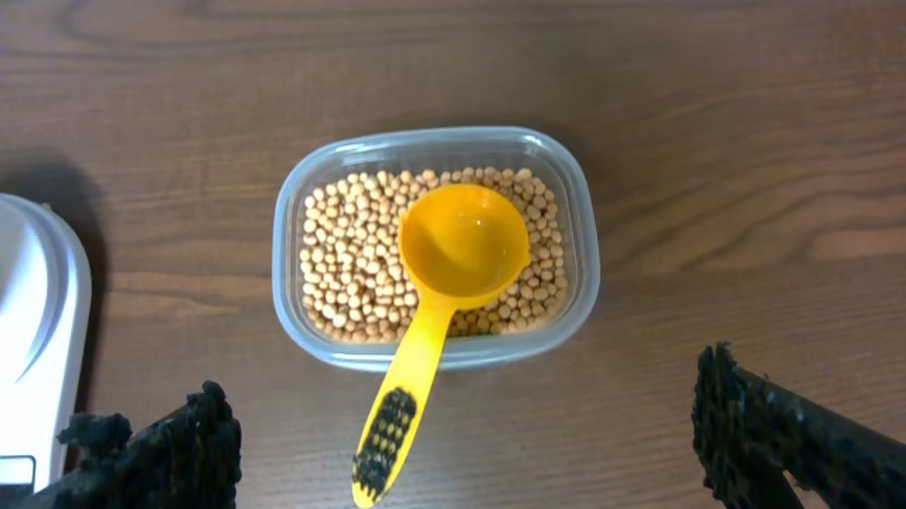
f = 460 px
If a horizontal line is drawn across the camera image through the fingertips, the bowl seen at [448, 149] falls above it.
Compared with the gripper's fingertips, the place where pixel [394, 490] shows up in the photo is lower.
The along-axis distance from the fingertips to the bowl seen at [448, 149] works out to 6.9 in.
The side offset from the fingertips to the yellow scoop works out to 0.3 in right.
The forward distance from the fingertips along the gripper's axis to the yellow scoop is 6.1 in.
